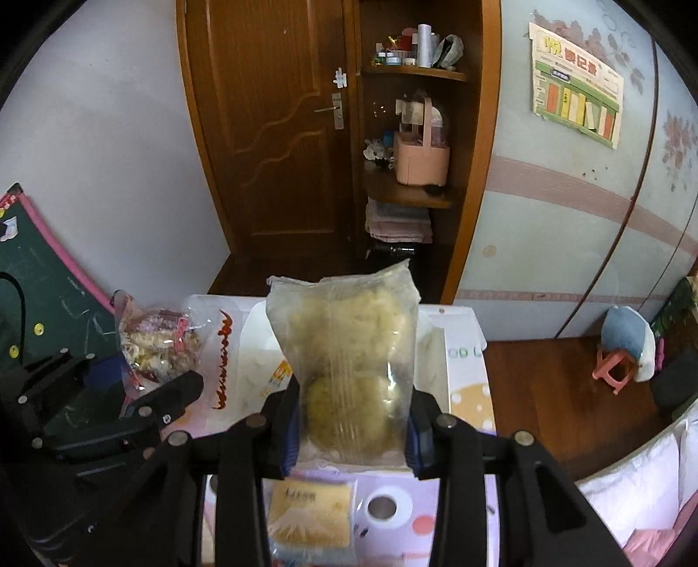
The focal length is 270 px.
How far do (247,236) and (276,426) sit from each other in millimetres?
1740

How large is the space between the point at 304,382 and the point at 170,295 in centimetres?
134.4

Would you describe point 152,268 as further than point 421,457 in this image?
Yes

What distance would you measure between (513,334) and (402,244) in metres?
0.738

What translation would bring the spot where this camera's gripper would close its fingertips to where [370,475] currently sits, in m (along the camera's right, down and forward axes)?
(0.028, 0.213, 0.192)

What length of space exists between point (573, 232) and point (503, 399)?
2.571 feet

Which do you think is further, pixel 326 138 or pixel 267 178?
pixel 267 178

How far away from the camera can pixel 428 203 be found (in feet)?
2.574

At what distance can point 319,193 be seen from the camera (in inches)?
54.88

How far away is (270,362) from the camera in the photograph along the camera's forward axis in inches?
17.91

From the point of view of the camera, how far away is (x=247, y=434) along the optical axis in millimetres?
67

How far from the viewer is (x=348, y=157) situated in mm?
1224

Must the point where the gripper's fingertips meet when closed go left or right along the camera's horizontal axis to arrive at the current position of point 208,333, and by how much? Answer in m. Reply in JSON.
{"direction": "left", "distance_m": 0.079}

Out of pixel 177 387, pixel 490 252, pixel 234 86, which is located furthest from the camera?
pixel 234 86

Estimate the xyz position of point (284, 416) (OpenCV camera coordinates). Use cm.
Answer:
(-2.1, 3.7, 7.9)

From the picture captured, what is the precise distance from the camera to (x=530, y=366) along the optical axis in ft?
3.651

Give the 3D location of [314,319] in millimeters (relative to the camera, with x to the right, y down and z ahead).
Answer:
(-14, 7, 103)

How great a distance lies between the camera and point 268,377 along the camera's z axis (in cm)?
43.4

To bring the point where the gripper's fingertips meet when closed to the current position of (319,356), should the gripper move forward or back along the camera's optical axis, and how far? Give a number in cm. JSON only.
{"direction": "back", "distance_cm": 3.1}

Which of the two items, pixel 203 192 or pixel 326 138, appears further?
pixel 203 192

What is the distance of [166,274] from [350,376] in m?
1.339

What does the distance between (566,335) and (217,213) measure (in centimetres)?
222.5

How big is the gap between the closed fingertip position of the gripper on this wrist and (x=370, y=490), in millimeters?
291

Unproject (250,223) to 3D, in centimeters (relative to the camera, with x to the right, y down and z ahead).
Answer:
(-62.4, -48.6, 155.2)

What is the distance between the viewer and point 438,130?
0.699m

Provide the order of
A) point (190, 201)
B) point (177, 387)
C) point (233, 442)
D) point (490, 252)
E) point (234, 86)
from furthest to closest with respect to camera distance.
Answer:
point (190, 201), point (234, 86), point (490, 252), point (177, 387), point (233, 442)

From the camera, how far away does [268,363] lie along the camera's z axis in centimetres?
45.3
